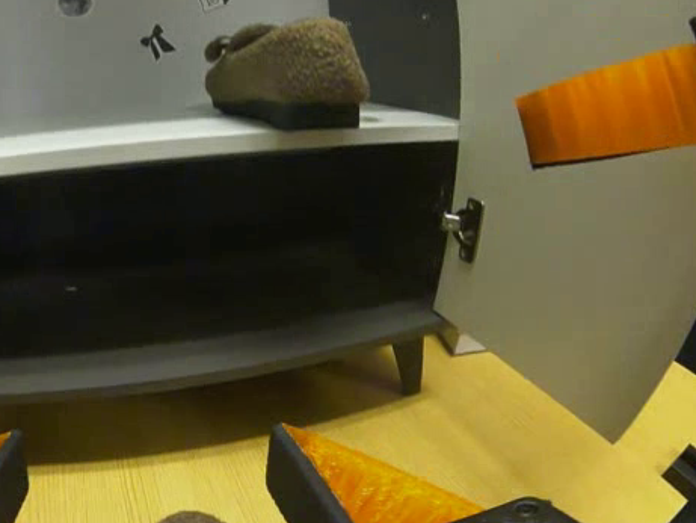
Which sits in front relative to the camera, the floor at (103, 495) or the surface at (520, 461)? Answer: the floor at (103, 495)
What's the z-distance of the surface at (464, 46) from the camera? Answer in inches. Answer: 15in
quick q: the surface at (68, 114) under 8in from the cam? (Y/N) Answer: N
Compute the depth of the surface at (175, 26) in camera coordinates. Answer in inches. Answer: 19in
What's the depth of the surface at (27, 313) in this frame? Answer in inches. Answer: 15in
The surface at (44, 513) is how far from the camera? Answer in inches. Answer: 11in
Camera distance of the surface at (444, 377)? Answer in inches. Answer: 22in
